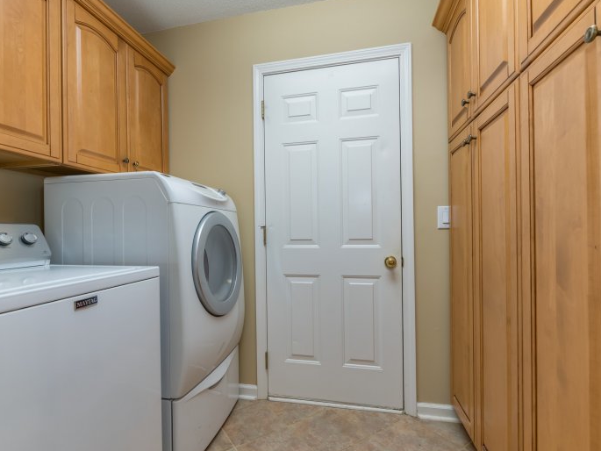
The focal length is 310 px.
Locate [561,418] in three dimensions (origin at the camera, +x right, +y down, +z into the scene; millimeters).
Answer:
(642, 477, 789)

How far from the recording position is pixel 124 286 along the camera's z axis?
100 cm

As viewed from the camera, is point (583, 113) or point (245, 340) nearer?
point (583, 113)

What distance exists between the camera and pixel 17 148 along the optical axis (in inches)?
43.7

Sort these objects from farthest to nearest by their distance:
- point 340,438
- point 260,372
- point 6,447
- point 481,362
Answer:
point 260,372 → point 340,438 → point 481,362 → point 6,447

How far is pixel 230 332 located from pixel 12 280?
3.21 feet

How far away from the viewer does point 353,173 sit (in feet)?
6.10

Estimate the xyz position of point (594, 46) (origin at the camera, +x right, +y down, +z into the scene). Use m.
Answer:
(0.61, -0.37, 0.68)

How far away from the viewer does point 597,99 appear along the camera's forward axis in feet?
2.22

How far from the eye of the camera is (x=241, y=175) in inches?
78.5

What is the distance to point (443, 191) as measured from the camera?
178 centimetres

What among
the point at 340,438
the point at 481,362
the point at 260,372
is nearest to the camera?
the point at 481,362

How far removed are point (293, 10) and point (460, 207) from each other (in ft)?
5.08

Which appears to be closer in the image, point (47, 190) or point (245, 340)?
point (47, 190)

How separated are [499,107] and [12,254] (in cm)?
194

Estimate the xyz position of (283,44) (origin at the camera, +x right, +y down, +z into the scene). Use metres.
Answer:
(-0.11, -1.15, 1.95)

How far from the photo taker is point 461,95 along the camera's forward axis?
5.03ft

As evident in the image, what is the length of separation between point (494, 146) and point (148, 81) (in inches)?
74.8

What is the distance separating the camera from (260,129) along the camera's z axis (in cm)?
196

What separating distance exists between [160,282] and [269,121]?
121 cm

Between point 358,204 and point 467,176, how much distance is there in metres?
0.59

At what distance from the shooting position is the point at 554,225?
82 cm
